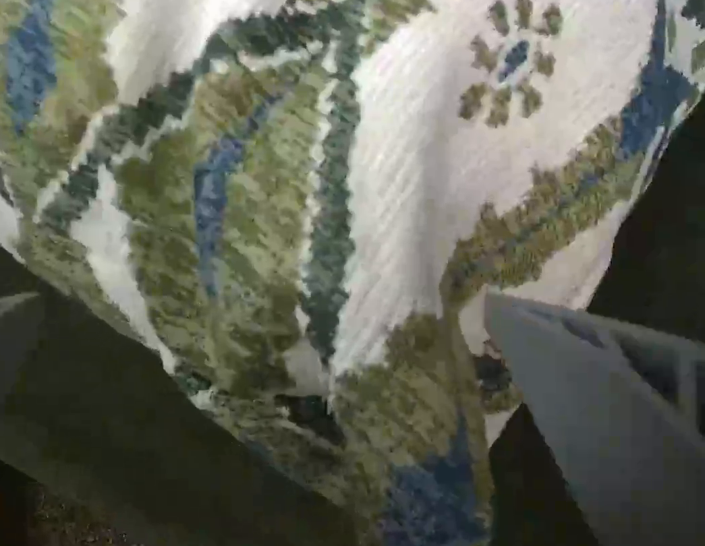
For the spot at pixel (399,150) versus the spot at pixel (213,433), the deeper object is the spot at pixel (213,433).
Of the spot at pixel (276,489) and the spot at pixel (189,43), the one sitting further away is the spot at pixel (276,489).
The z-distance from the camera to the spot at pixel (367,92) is fourteen centimetres.
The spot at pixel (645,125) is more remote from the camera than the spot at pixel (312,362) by four centimetres.
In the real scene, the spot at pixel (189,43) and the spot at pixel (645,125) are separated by twelve centimetres, point to point.
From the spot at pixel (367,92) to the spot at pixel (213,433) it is twenty-one centimetres.
